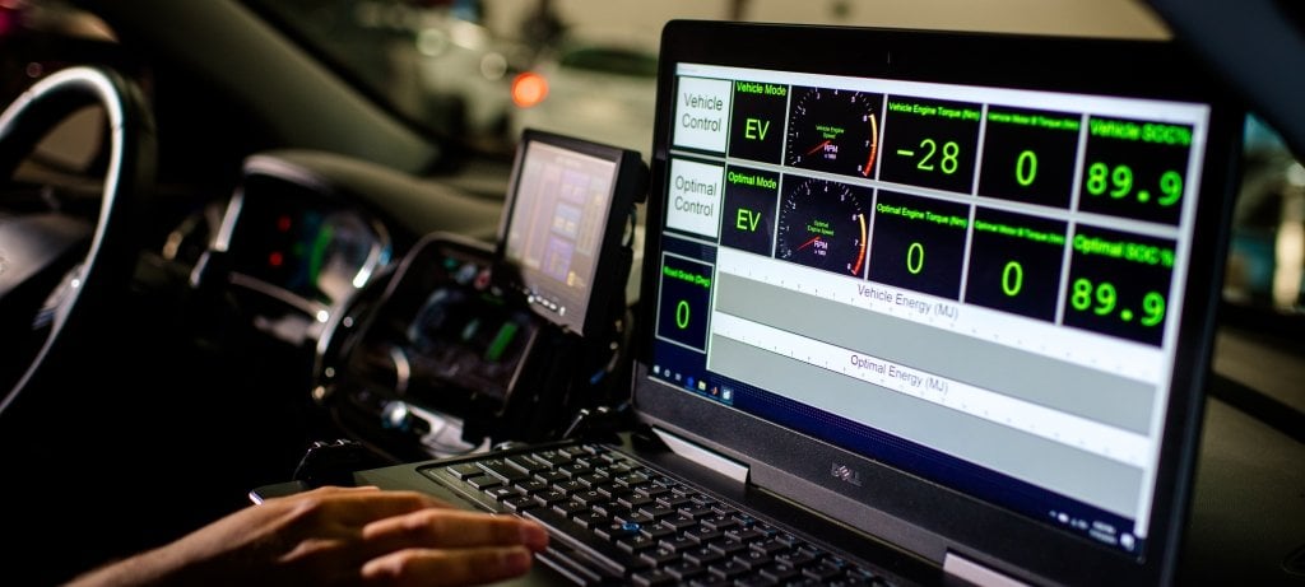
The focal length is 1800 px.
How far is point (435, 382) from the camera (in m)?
1.757
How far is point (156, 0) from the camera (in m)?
2.106
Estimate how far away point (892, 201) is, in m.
1.251
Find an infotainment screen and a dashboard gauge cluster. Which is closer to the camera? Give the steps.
Infotainment screen: at (569, 223), depth ≈ 154.6 cm
Dashboard gauge cluster: at (300, 242), depth ≈ 209.2 cm
Compare the depths: 154.6 < 209.2
Answer: infotainment screen
